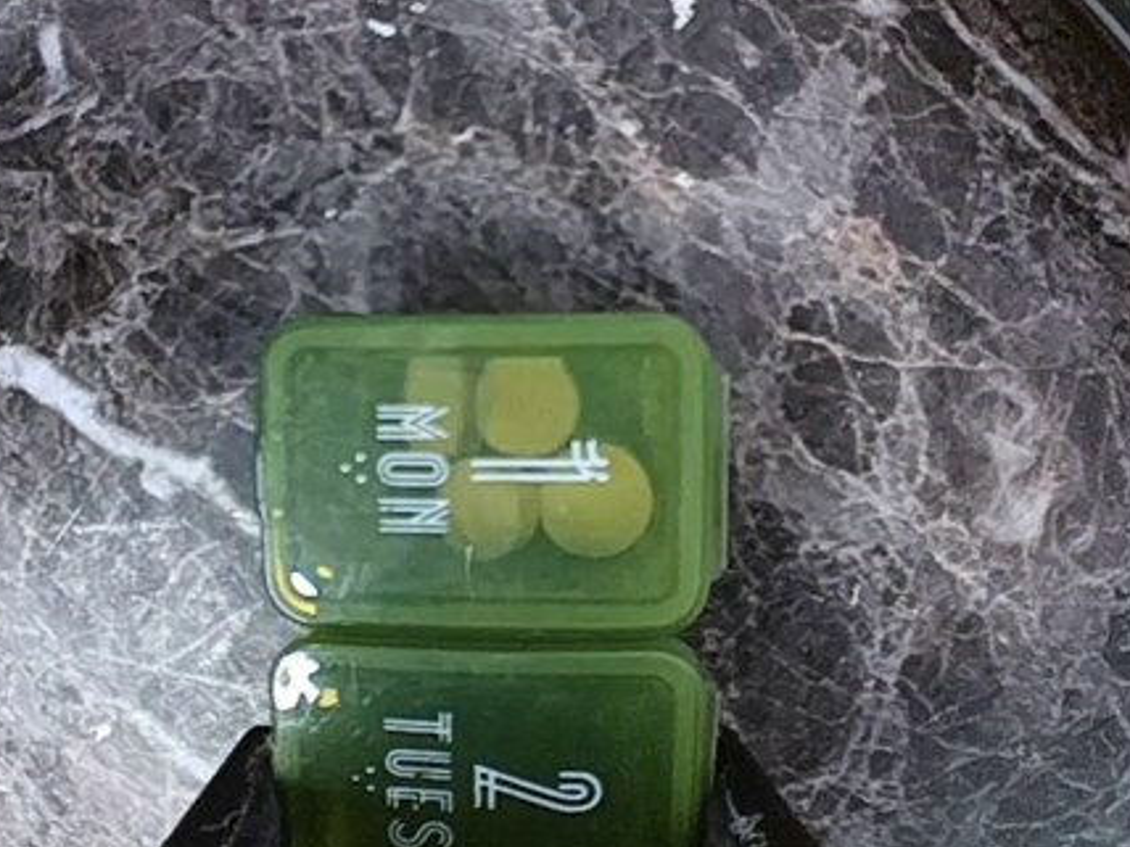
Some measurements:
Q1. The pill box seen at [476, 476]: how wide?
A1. 27 mm

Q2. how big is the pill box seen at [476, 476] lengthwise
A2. 41 mm

